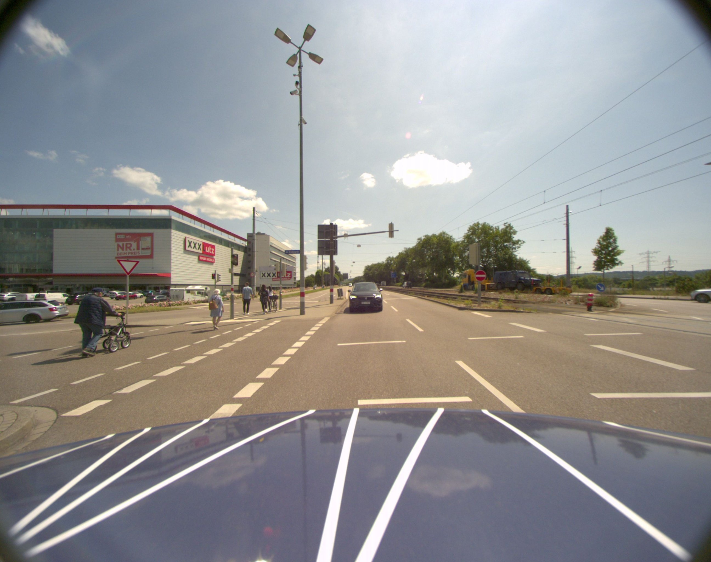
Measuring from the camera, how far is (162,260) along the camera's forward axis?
7767 centimetres

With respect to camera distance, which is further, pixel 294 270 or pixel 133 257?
pixel 133 257

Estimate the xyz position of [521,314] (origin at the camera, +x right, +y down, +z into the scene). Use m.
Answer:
(7.38, 1.36, 11.18)

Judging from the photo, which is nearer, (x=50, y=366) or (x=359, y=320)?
(x=50, y=366)

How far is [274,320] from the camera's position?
1195 centimetres

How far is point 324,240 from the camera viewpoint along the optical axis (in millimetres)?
19547

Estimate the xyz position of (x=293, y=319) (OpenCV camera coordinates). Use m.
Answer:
(-3.03, 1.71, 11.95)

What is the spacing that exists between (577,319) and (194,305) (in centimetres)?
2983

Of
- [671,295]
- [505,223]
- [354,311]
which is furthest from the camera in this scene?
[505,223]

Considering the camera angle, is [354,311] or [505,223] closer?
[354,311]

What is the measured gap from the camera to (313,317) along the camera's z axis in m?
12.6

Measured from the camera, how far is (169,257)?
77.7m

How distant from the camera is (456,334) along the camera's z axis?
778 centimetres

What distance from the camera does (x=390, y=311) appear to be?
14421 mm

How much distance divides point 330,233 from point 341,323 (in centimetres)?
1043

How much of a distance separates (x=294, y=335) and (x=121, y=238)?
328 ft

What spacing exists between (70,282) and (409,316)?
112019mm

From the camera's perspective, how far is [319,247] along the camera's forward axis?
64.4ft

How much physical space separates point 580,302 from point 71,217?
400ft

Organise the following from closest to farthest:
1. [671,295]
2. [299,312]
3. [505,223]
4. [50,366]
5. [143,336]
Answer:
[50,366], [143,336], [299,312], [671,295], [505,223]

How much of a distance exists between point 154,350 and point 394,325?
7731 millimetres

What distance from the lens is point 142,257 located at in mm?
77494

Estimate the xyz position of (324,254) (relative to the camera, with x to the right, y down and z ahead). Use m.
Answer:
(-2.54, -2.27, 19.59)
